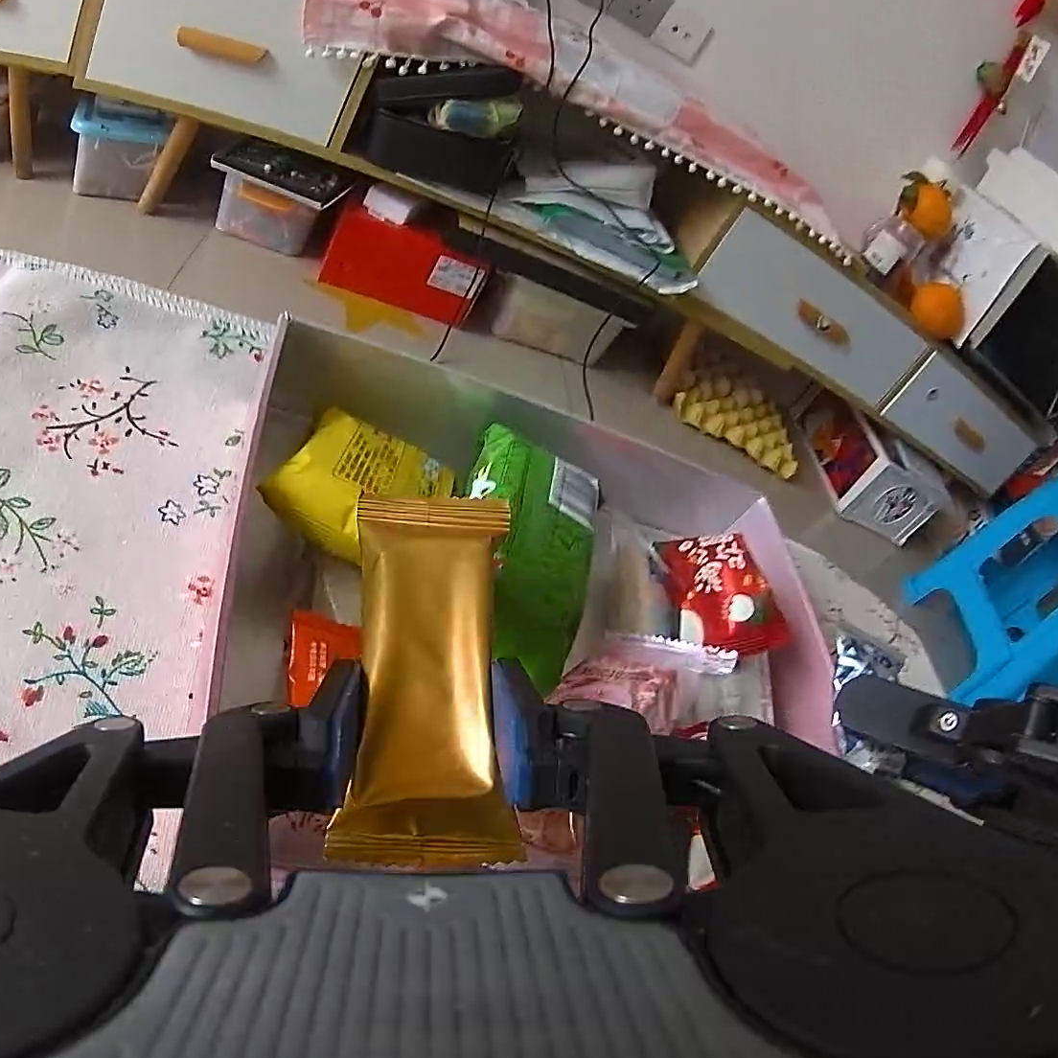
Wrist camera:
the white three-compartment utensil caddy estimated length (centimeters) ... not in view
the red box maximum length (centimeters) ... 22.9
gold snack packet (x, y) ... 428,666
